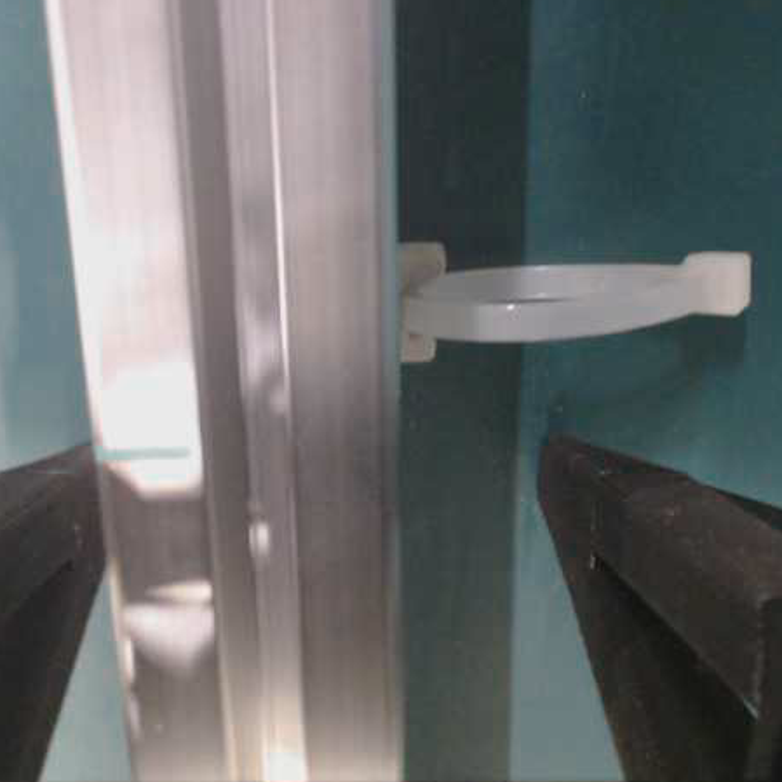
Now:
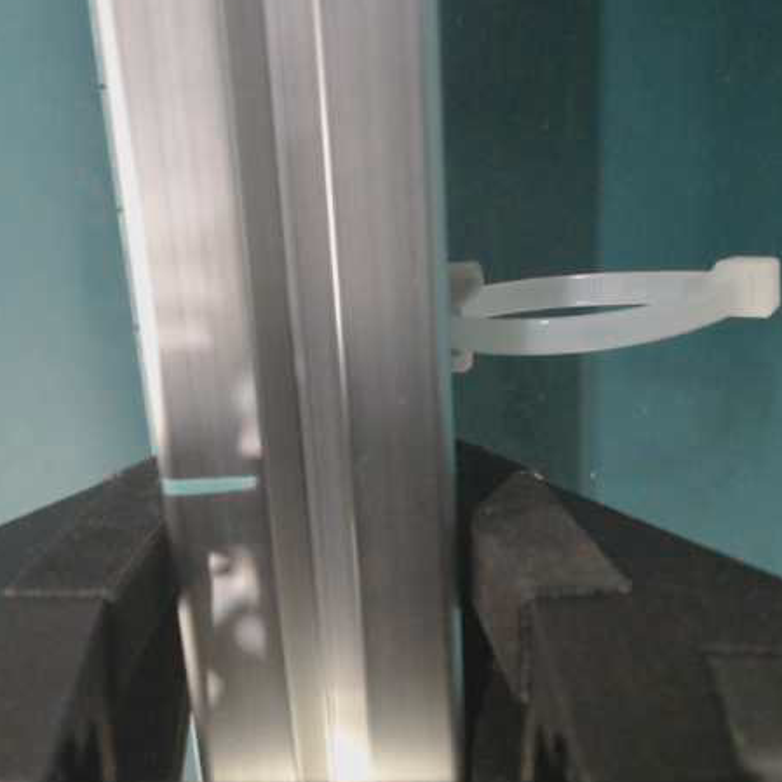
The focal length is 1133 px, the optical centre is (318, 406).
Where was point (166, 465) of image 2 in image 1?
moved
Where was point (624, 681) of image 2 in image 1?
on the gripper
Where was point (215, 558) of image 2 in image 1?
moved
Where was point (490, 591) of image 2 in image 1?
on the gripper
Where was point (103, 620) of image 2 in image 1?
on the gripper
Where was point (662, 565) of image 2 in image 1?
on the gripper
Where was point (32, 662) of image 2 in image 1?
on the gripper
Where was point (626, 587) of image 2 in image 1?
on the gripper
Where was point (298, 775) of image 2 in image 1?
out of view
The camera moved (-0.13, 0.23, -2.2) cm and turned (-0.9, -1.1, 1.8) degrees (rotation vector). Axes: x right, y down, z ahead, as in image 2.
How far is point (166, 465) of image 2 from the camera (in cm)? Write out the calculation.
In image 1: it moved, so can't triangulate
Depth by eye ≈ 12.0 cm
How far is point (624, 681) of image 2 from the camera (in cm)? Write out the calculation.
In image 1: it moves with the camera, so can't triangulate
Depth by eye ≈ 7.8 cm
